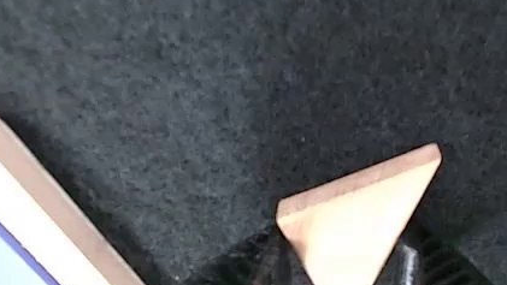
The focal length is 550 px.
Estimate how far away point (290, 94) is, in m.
0.11
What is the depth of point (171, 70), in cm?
10.7
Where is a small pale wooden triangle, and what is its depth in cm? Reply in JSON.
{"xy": [342, 225], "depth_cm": 11.7}
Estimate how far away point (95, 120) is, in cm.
11.3
